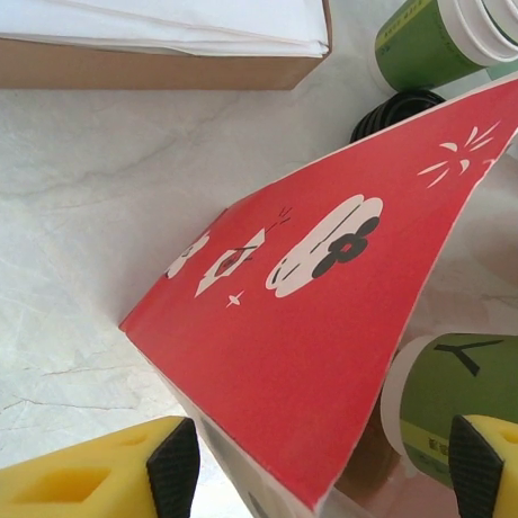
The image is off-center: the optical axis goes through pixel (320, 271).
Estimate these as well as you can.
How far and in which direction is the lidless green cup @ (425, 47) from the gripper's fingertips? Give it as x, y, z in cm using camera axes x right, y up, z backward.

(7.7, 20.2, -23.4)

